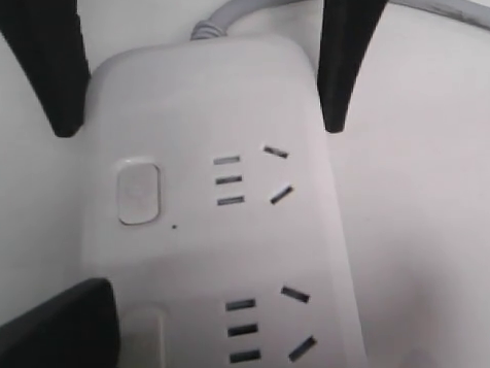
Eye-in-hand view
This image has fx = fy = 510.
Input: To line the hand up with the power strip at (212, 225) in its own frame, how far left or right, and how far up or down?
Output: 27 mm to the left, 22 mm up
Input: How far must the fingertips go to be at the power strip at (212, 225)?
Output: Approximately 39 mm
